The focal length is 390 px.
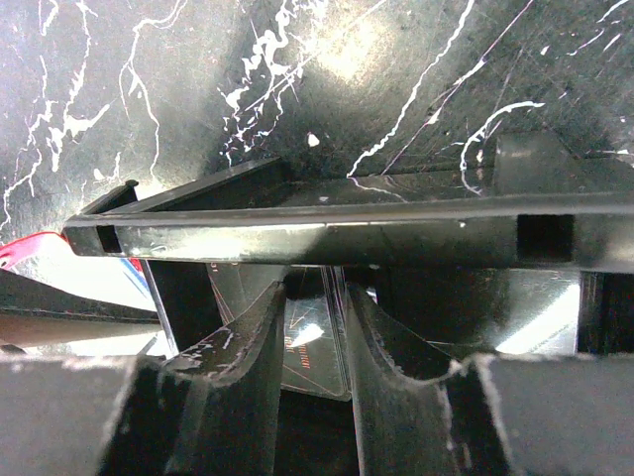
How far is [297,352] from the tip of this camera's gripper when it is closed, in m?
0.027

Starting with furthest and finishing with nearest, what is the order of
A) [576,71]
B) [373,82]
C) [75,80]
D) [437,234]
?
[75,80]
[373,82]
[576,71]
[437,234]

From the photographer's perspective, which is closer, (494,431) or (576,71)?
(494,431)

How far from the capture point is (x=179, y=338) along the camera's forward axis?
157 millimetres

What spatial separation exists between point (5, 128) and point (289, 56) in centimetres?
18.6

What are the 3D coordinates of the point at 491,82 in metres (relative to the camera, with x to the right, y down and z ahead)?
(0.051, -0.048, 0.116)

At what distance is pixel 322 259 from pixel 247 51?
0.108 meters

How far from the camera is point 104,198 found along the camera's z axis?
126mm

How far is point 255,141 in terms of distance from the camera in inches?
6.12

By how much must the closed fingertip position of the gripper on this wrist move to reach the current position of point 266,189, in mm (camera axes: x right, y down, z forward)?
(-18, -39, -4)

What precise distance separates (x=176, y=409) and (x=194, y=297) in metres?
0.120

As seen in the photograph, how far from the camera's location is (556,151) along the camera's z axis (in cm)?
9.6

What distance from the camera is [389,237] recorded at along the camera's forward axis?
0.063 m

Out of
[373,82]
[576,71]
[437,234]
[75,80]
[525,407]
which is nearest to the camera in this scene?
[525,407]

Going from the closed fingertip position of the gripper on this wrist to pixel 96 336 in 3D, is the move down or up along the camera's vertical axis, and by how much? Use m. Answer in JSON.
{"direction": "down", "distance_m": 0.023}

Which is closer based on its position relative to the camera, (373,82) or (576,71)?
(576,71)

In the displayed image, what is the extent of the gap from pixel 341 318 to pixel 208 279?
6.1 centimetres

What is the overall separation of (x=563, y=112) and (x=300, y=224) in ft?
0.302

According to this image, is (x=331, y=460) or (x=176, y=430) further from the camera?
(x=331, y=460)

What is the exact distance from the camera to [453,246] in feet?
0.198

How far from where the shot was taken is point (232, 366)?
0.072m

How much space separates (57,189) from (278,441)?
0.606ft

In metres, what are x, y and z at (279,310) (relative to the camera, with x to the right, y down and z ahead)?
(-0.013, 0.022, 0.124)

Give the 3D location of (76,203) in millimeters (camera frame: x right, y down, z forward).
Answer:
(-138, -22, 217)

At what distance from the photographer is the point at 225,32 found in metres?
0.143

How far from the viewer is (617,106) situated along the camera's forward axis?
0.106 metres

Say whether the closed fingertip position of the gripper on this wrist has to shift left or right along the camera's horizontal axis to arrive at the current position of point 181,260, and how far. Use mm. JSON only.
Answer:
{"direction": "left", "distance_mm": 29}
